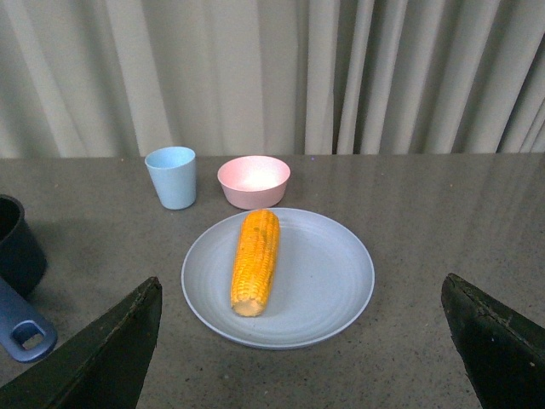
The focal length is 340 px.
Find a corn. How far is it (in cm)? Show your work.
Location: (254, 264)
Edge pixels: (235, 259), (275, 266)
Span in pixels = √((275 - 235)² + (266 - 259)²) = 41 px
Physical span ≈ 4.7 cm
Depth = focal length · physical span / span in pixels = 340 · 4.7 / 41 = 39.0 cm
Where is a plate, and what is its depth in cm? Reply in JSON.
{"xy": [324, 274], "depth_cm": 41.8}
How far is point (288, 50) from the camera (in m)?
0.608
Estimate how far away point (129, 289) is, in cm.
41.0
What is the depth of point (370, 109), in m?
0.661
